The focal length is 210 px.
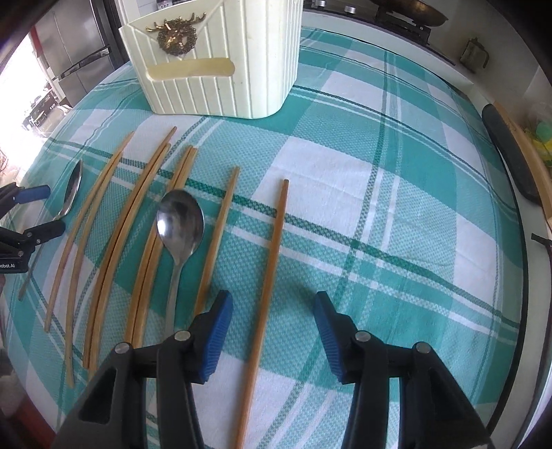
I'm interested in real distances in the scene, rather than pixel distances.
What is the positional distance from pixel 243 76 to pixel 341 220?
13.9 cm

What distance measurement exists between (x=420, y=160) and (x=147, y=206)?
0.845 ft

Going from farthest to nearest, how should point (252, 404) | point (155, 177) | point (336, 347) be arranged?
point (155, 177)
point (252, 404)
point (336, 347)

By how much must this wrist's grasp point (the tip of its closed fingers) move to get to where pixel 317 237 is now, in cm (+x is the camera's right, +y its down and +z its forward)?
(2.9, -3.7, 0.9)

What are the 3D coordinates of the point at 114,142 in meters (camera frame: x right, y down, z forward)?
(-0.186, -0.113, 0.178)

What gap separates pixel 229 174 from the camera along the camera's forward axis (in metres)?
0.157

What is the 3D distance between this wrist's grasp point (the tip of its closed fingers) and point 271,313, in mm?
11

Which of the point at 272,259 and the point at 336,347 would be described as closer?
the point at 336,347

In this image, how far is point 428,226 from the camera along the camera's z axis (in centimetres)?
14.2

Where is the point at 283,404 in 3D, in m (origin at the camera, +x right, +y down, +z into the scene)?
(0.007, 0.101, 0.101)

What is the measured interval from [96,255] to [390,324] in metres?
0.229

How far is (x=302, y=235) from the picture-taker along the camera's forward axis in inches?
5.48

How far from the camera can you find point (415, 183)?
0.156 m

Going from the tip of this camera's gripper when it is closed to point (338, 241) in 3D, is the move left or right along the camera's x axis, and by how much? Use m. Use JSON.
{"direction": "right", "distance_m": 0.044}

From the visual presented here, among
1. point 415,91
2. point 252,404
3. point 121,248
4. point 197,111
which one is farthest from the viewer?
point 415,91

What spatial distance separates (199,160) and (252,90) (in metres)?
0.076

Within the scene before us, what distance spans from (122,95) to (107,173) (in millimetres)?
197

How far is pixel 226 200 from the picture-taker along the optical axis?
0.468ft

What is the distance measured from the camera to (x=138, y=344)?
10.8 cm

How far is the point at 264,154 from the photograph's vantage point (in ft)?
0.536

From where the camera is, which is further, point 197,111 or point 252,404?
point 197,111

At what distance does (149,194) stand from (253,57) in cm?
13.7

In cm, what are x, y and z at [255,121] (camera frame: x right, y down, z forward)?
(-1.6, -11.1, 17.9)

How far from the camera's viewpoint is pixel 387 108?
198 mm

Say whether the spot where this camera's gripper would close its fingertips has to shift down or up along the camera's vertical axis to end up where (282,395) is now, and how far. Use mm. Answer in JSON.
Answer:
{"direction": "down", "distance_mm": 59}

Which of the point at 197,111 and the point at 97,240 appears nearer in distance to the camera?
the point at 97,240

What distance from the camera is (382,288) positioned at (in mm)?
126
